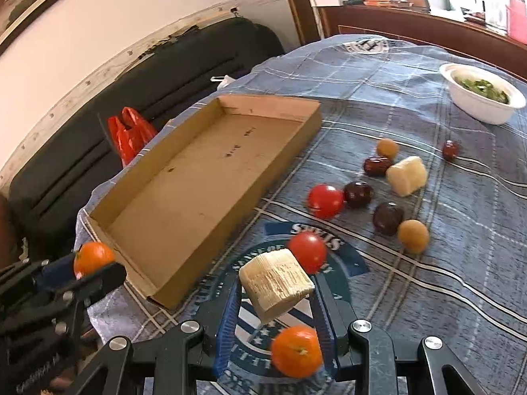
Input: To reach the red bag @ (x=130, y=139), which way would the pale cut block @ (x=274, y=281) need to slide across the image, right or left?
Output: left
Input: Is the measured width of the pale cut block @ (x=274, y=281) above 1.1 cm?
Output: yep
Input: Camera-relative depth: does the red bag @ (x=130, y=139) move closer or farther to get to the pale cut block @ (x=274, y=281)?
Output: closer
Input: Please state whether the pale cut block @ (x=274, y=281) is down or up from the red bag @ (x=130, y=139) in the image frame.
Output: down
